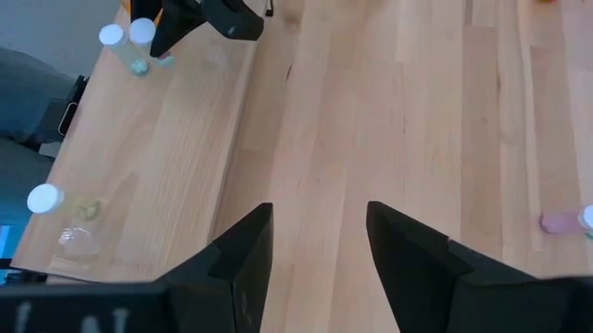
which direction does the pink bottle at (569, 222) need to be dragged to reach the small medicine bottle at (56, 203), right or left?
left

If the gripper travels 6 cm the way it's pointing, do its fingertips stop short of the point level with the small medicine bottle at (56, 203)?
Yes

